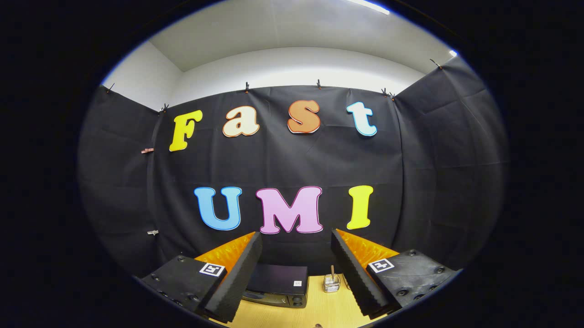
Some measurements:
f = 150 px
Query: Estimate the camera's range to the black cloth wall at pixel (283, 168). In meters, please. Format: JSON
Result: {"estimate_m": 0.739}
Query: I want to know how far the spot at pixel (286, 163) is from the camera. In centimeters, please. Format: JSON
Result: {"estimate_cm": 74.2}
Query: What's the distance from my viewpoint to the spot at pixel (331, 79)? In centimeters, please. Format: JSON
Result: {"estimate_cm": 89.9}
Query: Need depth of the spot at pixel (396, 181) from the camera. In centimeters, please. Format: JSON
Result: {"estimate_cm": 73.5}
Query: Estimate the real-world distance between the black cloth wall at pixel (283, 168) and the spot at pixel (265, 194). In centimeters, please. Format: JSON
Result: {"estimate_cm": 17.7}
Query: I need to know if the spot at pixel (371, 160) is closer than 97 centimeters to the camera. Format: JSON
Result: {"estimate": true}
